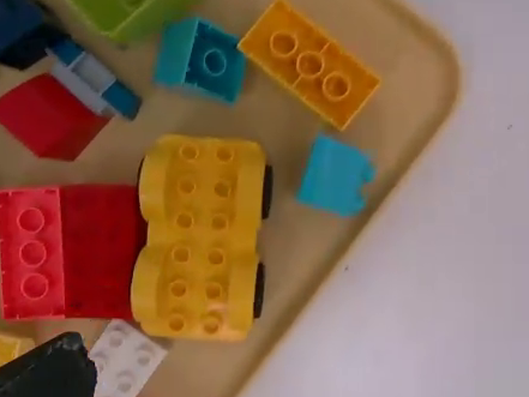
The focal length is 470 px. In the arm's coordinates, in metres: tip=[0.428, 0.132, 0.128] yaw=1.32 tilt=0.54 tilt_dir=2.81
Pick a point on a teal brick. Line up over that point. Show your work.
Teal brick: pixel (202, 61)
Going straight down, the gripper lands at: (299, 280)
Gap right in the image ≈ -0.047 m
Gap up in the image ≈ 0.106 m
Image right, in the arm's axes = (cos(yaw), sin(yaw)) = (cos(1.32), sin(1.32)) = (0.248, 0.969)
Image up, in the arm's axes = (-sin(yaw), cos(yaw)) = (-0.969, 0.248)
Move = gap right × image right + gap up × image up = -0.047 × (0.248, 0.969) + 0.106 × (-0.969, 0.248) = (-0.114, -0.019) m
Goal = tip + move = (0.428, 0.132) + (-0.114, -0.019) = (0.314, 0.113) m
Length of the move = √((-0.114)² + (-0.019)²) = 0.116 m
Lined up already (within 0.02 m)? 0.116 ≥ 0.02, so no
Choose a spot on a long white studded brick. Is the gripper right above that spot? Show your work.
Long white studded brick: pixel (124, 373)
Going straight down, the gripper lands at: (299, 280)
Gap right in the image ≈ -0.089 m
Gap up in the image ≈ -0.045 m
Image right, in the arm's axes = (cos(yaw), sin(yaw)) = (cos(1.32), sin(1.32)) = (0.248, 0.969)
Image up, in the arm's axes = (-sin(yaw), cos(yaw)) = (-0.969, 0.248)
Move = gap right × image right + gap up × image up = -0.089 × (0.248, 0.969) + (-0.045) × (-0.969, 0.248) = (0.022, -0.097) m
Goal = tip + move = (0.428, 0.132) + (0.022, -0.097) = (0.450, 0.035) m
Length of the move = √(0.022² + (-0.097)²) = 0.099 m
Lined up (within 0.02 m)? 0.099 ≥ 0.02, so no
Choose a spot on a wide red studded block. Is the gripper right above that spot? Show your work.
Wide red studded block: pixel (68, 250)
Going straight down, the gripper lands at: (299, 280)
Gap right in the image ≈ -0.111 m
Gap up in the image ≈ 0.017 m
Image right, in the arm's axes = (cos(yaw), sin(yaw)) = (cos(1.32), sin(1.32)) = (0.248, 0.969)
Image up, in the arm's axes = (-sin(yaw), cos(yaw)) = (-0.969, 0.248)
Move = gap right × image right + gap up × image up = -0.111 × (0.248, 0.969) + 0.017 × (-0.969, 0.248) = (-0.044, -0.103) m
Goal = tip + move = (0.428, 0.132) + (-0.044, -0.103) = (0.384, 0.029) m
Length of the move = √((-0.044)² + (-0.103)²) = 0.112 m
Lined up (within 0.02 m)? 0.112 ≥ 0.02, so no
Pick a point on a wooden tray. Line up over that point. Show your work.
Wooden tray: pixel (424, 97)
Going straight down, the gripper lands at: (299, 280)
Gap right in the image ≈ 0.065 m
Gap up in the image ≈ 0.095 m
Image right, in the arm's axes = (cos(yaw), sin(yaw)) = (cos(1.32), sin(1.32)) = (0.248, 0.969)
Image up, in the arm's axes = (-sin(yaw), cos(yaw)) = (-0.969, 0.248)
Move = gap right × image right + gap up × image up = 0.065 × (0.248, 0.969) + 0.095 × (-0.969, 0.248) = (-0.076, 0.087) m
Goal = tip + move = (0.428, 0.132) + (-0.076, 0.087) = (0.352, 0.219) m
Length of the move = √((-0.076)² + 0.087²) = 0.116 m
Lined up already (within 0.02 m)? 0.116 ≥ 0.02, so no
